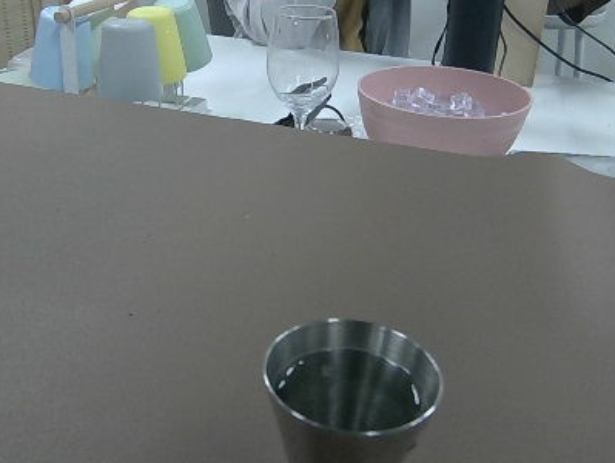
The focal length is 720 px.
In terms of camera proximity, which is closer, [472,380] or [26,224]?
[472,380]

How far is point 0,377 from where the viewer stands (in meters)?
0.351

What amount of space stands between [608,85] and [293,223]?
0.899 metres

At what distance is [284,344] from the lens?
8.07 inches

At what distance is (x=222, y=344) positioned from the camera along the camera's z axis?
1.262ft

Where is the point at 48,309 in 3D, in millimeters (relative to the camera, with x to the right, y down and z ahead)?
(-146, 44, 403)

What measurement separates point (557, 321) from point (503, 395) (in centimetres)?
8.0

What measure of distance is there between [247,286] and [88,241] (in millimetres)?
117

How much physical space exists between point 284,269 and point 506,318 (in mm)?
135

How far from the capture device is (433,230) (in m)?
0.507

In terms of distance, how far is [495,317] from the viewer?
42.0 cm

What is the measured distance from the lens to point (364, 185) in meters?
0.565

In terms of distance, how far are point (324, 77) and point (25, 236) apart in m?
0.356

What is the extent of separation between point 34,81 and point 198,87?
0.320 m

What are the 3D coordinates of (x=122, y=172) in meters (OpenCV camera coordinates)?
(-0.148, -0.048, 0.568)

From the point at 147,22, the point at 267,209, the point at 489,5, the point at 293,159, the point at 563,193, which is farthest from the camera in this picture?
the point at 489,5

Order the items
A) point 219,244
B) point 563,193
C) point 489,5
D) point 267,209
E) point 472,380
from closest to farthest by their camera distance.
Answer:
1. point 472,380
2. point 219,244
3. point 267,209
4. point 563,193
5. point 489,5

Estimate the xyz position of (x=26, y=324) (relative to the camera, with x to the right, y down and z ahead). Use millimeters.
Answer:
(-153, 51, 389)

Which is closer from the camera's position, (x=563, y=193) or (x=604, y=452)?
(x=604, y=452)

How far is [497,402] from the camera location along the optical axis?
0.357 m

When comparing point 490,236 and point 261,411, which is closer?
point 261,411

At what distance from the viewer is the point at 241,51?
1.309 m

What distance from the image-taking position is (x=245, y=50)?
1322 millimetres
